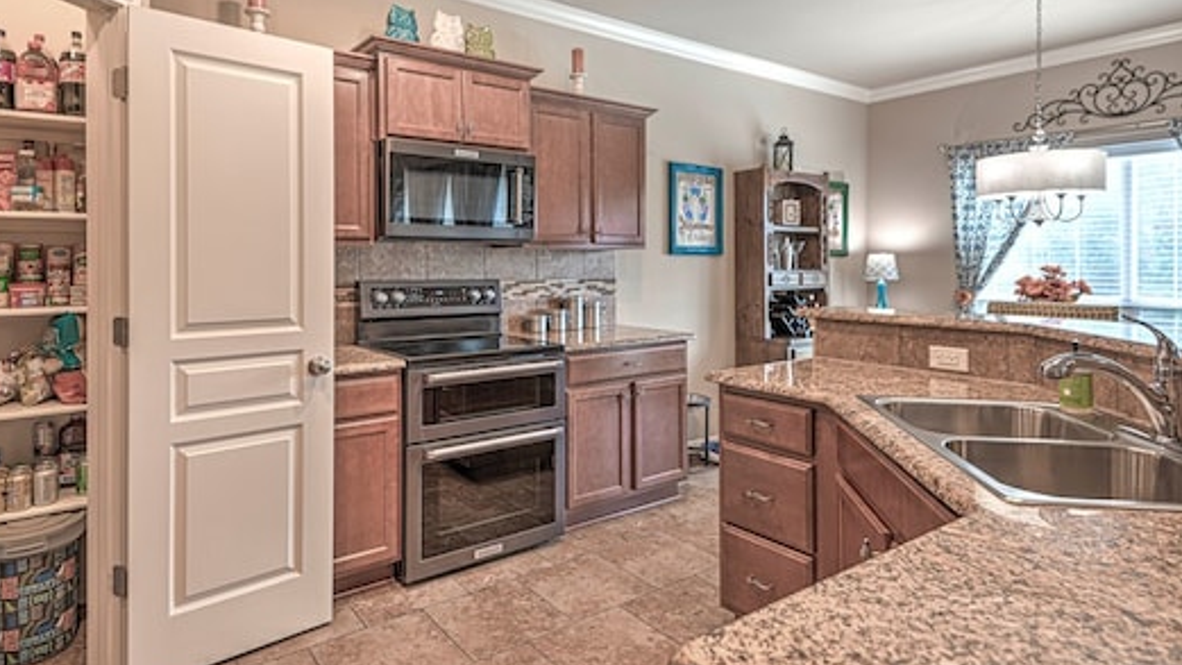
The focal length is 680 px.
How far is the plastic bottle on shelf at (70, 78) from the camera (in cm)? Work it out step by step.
Opposite edges: (72, 31), (72, 115)
True size ≈ 29.3 cm
Size in pixels = 115 - 31 = 84 px
Depth = focal length × true size / size in pixels = 680 × 29.3 / 84 = 237.2 cm
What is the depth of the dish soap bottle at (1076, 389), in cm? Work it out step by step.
Opposite edges: (1075, 371), (1075, 412)
True size ≈ 10.4 cm
Size in pixels = 412 - 371 = 41 px
Depth = focal length × true size / size in pixels = 680 × 10.4 / 41 = 172.5 cm
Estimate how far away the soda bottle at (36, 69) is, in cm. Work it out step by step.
Opposite edges: (38, 34), (36, 112)
True size ≈ 26.5 cm
Size in pixels = √((38 - 36)² + (112 - 34)²) = 78 px
Depth = focal length × true size / size in pixels = 680 × 26.5 / 78 = 231.0 cm
